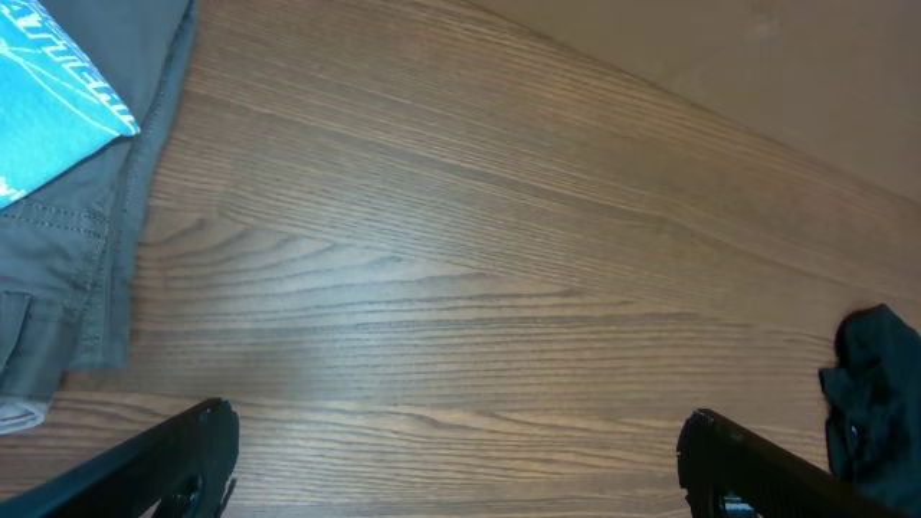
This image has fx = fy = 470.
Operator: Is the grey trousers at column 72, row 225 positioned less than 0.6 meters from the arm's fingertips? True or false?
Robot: true
